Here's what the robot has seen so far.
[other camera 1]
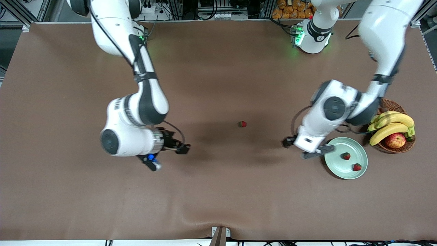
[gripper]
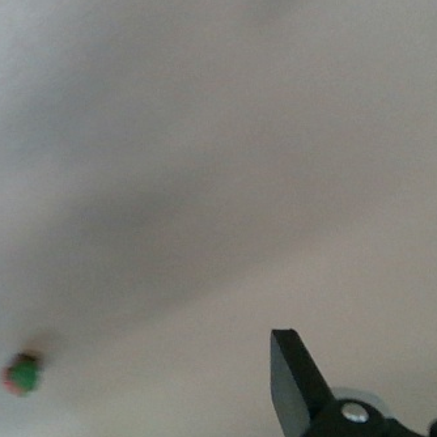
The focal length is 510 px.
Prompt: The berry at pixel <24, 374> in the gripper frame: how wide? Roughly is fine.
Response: 0.03m.

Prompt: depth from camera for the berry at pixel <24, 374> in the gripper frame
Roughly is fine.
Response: 0.44m.

